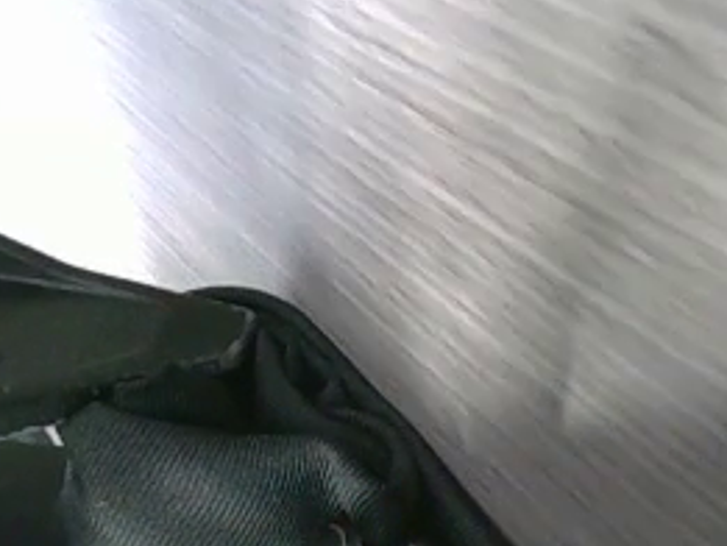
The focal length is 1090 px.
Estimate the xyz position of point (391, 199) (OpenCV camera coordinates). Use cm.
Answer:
(0.3, -0.8, 13.0)

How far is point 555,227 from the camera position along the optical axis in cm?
10.4

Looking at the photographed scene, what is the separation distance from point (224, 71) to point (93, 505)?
0.064 m

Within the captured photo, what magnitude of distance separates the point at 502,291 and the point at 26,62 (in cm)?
17.2

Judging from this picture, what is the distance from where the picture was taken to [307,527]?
138mm

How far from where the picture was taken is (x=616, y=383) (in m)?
0.103

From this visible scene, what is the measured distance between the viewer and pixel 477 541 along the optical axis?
0.133 meters

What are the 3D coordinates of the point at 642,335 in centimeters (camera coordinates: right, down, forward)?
(2.5, 0.6, 9.8)

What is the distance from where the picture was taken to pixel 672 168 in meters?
0.088

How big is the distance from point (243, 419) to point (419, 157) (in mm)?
51

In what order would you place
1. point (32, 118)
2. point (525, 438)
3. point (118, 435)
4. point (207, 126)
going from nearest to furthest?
point (525, 438) → point (118, 435) → point (207, 126) → point (32, 118)

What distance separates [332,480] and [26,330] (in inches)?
1.93

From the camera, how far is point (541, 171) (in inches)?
4.06

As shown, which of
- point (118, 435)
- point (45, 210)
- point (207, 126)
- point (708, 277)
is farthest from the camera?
point (45, 210)

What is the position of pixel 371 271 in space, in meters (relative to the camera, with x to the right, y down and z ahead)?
(0.001, 0.000, 0.140)

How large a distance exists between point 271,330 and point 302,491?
0.100 ft

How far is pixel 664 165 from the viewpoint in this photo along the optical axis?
8.9cm

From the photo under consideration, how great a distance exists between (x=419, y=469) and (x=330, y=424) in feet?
0.043

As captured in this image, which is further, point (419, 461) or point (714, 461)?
point (419, 461)

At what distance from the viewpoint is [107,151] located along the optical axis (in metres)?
0.224

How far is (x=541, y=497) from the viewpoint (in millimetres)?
121

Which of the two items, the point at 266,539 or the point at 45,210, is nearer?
the point at 266,539
